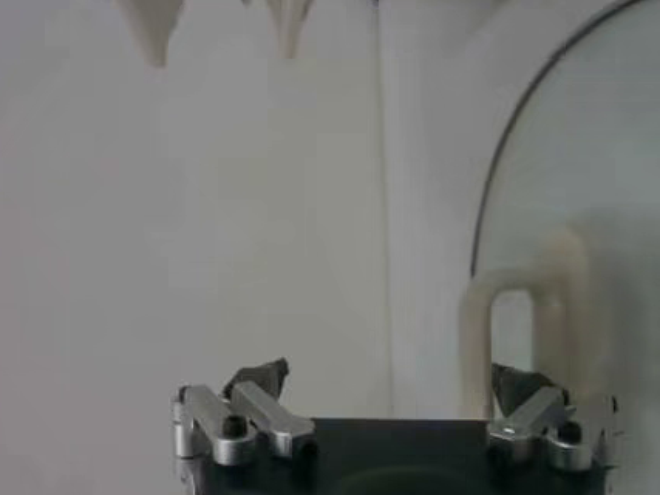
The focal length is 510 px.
Prompt: Please verify whether the lens is less than 37 inches from the spot at pixel (105, 293).
[1] No [2] Yes
Response: 2

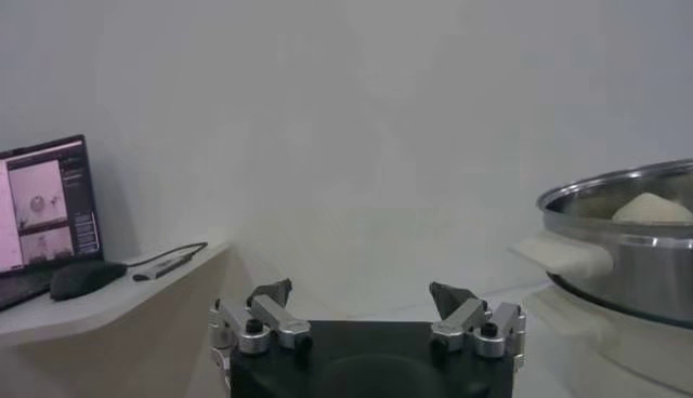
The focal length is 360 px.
Prompt: Please verify whether the lens is less than 12 inches from the spot at pixel (455, 137).
[1] No [2] Yes
Response: 1

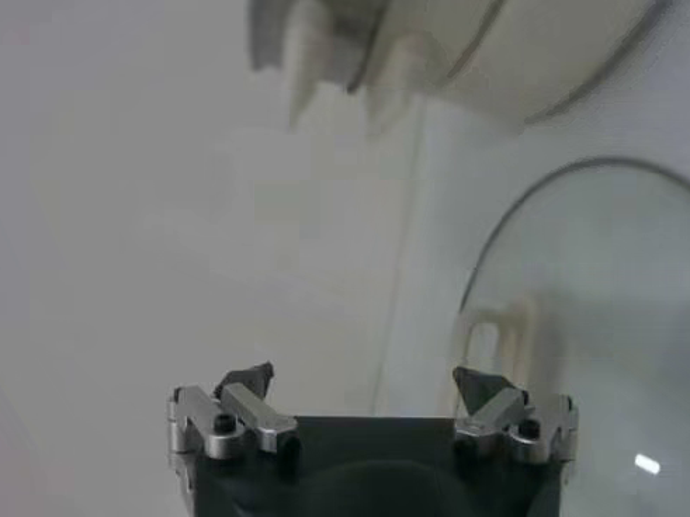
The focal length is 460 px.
Prompt: Please verify whether the lens is less than 50 inches from the spot at pixel (13, 472).
[1] No [2] Yes
Response: 2

